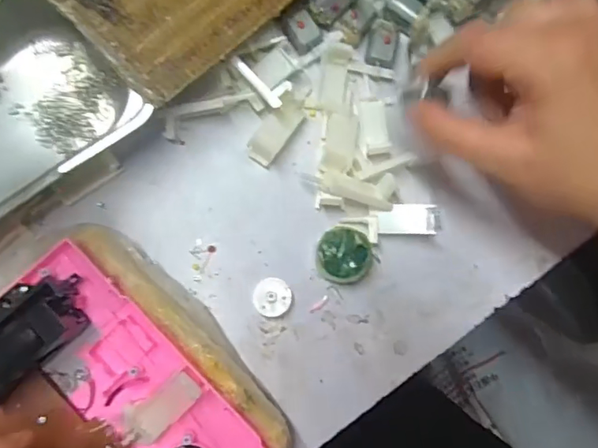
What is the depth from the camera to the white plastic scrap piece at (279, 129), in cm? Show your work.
Edges: (296, 100), (253, 160)
Physical size parallel to the image plane ≈ 4.6 cm
Size in the image = √((296 - 253)² + (160 - 100)²) = 74 px
Focal length ≈ 520 px
Depth = focal length × physical size / size in the image = 520 × 4.6 / 74 = 32.3 cm
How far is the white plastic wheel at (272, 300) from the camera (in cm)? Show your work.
Edges: (272, 277), (272, 318)
Physical size parallel to the image plane ≈ 2.5 cm
Size in the image = 318 - 277 = 41 px
Depth = focal length × physical size / size in the image = 520 × 2.5 / 41 = 31.7 cm
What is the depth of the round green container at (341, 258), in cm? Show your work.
Edges: (344, 225), (344, 284)
Physical size parallel to the image plane ≈ 3.6 cm
Size in the image = 284 - 225 = 59 px
Depth = focal length × physical size / size in the image = 520 × 3.6 / 59 = 31.7 cm
